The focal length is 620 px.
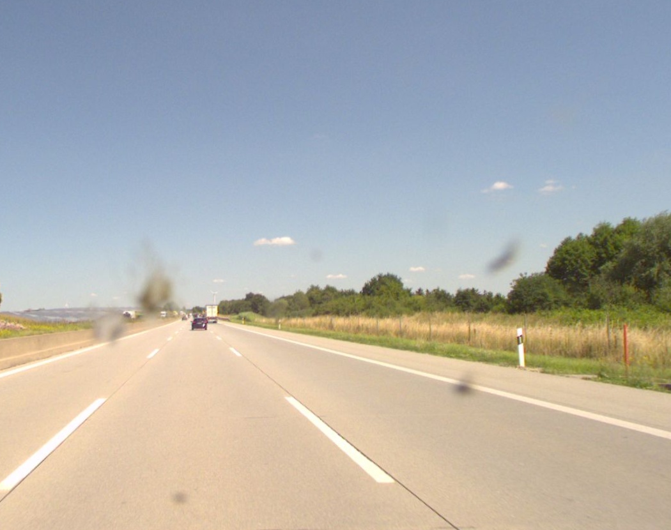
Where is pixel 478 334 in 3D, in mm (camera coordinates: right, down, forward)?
(6120, 3254, 30913)

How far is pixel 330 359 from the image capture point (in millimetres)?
21621

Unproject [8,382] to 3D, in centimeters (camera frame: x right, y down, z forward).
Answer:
(-794, 279, 1355)

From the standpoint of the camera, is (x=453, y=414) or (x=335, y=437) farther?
(x=453, y=414)

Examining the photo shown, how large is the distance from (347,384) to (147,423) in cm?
610

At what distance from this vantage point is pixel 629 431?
877 cm

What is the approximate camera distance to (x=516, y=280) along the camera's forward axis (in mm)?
81302

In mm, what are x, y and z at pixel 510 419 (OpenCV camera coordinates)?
(2359, 2216, 9605)

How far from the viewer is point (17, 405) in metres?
9.92

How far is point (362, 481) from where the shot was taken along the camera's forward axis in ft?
19.2

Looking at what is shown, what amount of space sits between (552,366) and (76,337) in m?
21.5

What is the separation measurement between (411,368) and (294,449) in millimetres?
11125

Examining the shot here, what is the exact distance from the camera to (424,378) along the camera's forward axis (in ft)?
50.4

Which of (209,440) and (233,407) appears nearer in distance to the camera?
(209,440)

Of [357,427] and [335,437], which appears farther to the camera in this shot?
[357,427]

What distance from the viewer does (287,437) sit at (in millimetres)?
7673

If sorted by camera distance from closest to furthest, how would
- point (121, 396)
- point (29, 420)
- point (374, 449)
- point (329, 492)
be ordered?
point (329, 492)
point (374, 449)
point (29, 420)
point (121, 396)

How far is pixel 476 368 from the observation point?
709 inches

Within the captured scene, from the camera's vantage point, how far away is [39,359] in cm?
2118

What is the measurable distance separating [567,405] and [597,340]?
12715mm

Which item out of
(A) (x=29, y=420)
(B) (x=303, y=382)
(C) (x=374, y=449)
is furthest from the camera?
(B) (x=303, y=382)

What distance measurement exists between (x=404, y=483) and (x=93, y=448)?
3.57 meters

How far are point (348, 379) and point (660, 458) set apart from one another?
8.19 m
